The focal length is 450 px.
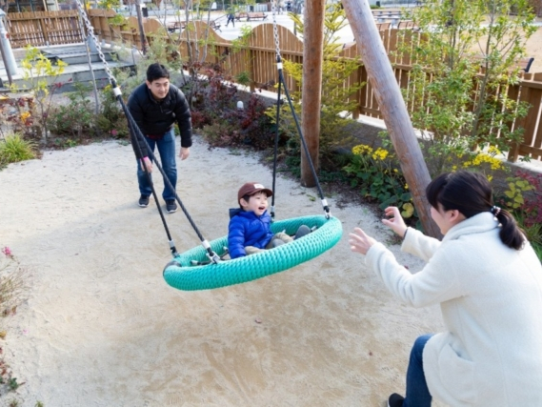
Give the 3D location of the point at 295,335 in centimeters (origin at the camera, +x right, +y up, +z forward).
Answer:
(17, -88, 301)

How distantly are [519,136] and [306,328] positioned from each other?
2770mm

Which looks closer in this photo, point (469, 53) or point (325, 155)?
point (469, 53)

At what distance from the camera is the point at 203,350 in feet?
9.53

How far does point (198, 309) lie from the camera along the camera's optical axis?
333 cm

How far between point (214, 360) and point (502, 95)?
135 inches

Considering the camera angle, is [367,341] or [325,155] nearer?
[367,341]

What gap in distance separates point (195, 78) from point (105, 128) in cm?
184

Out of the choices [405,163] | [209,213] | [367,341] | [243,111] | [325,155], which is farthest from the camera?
[243,111]

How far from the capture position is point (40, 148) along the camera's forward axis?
7.23 meters

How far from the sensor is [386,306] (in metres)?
3.27

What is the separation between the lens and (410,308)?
10.6ft

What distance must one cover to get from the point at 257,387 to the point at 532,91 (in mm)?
3614

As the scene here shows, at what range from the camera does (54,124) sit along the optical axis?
760 centimetres

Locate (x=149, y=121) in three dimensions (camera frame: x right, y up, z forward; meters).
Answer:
(-1.18, 0.80, 4.35)

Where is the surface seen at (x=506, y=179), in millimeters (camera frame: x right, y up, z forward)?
(2137, 216, 4090)

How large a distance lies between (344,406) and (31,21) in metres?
15.9

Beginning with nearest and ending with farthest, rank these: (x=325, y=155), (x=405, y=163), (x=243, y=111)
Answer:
(x=405, y=163) → (x=325, y=155) → (x=243, y=111)

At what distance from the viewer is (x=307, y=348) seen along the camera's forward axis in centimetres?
288

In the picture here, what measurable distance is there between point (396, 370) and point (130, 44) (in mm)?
9654

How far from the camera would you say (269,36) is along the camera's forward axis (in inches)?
291

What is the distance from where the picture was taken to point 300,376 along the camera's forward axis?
266cm

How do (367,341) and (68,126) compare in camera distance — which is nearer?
(367,341)
